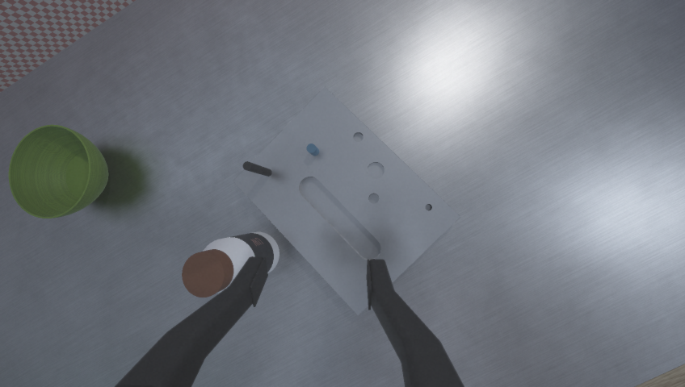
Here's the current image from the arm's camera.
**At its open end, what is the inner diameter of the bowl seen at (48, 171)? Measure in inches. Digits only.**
3

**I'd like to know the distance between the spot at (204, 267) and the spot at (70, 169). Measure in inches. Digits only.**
9

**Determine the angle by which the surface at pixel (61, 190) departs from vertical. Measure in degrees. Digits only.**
41

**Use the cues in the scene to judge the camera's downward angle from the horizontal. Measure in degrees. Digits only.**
82

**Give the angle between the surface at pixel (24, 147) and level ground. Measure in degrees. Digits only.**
81

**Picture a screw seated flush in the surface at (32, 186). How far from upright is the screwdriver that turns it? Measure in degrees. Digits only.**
66

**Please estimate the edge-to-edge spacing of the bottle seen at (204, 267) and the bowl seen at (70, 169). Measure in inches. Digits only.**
5

